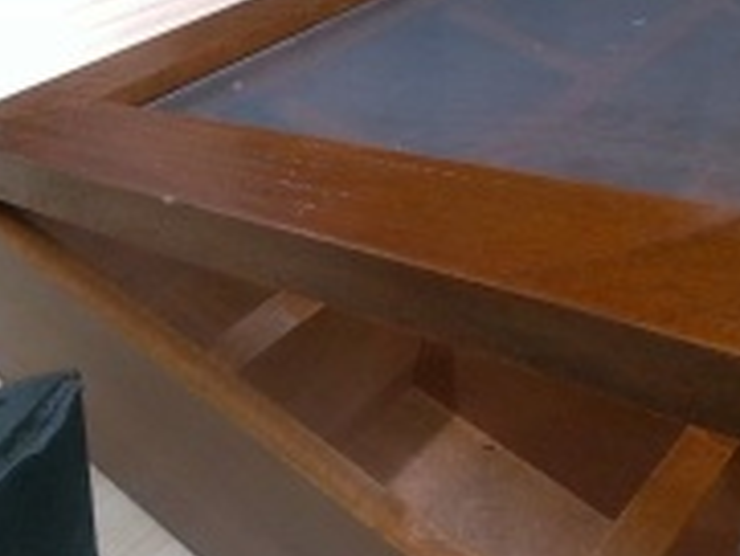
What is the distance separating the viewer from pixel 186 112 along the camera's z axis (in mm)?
178

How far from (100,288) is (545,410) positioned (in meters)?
0.094

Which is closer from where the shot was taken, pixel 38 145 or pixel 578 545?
pixel 38 145

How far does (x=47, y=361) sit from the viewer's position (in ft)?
0.538

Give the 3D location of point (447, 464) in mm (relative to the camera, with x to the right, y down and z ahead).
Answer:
(16, 40, 186)

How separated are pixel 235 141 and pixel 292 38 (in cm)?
9.1

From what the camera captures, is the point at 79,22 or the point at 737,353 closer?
the point at 737,353

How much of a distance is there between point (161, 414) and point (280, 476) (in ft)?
0.090

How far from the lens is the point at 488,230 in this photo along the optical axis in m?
0.090

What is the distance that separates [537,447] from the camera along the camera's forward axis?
7.32 inches

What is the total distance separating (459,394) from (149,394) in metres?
0.077

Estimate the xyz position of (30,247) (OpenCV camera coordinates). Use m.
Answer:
(-0.057, -0.005, 0.148)

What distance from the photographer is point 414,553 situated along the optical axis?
0.116 metres

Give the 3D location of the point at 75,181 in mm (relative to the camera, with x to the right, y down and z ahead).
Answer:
(-42, -13, 126)

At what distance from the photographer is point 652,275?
3.11 inches

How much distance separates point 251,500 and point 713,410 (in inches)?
3.35

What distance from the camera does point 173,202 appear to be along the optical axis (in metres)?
0.109

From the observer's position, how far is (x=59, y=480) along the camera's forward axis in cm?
8.5

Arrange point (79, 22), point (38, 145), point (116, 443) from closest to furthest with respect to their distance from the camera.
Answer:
1. point (38, 145)
2. point (116, 443)
3. point (79, 22)

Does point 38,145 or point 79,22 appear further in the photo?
point 79,22

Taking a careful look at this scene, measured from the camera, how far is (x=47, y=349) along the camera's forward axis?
0.161m

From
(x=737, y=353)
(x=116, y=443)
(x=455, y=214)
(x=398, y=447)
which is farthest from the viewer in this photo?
(x=398, y=447)

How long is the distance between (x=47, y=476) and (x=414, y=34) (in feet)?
0.517
